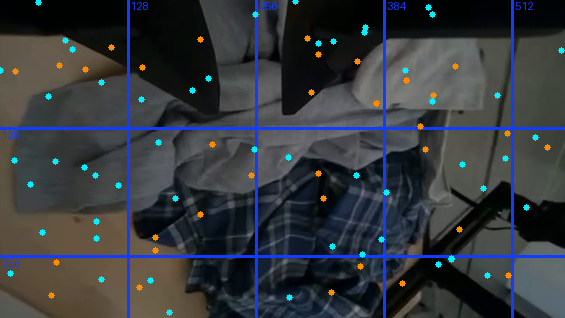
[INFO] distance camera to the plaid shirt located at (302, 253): 0.304m
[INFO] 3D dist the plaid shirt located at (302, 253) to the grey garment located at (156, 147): 0.179m
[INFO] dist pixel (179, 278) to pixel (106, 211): 0.148m
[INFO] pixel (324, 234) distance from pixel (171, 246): 0.134m
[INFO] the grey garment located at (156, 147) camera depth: 0.190m
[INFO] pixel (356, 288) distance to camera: 0.308m
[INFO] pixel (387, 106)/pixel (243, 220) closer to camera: Pixel (387, 106)
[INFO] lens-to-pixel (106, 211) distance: 0.192m
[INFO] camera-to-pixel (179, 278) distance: 0.313m
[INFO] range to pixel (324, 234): 0.277m
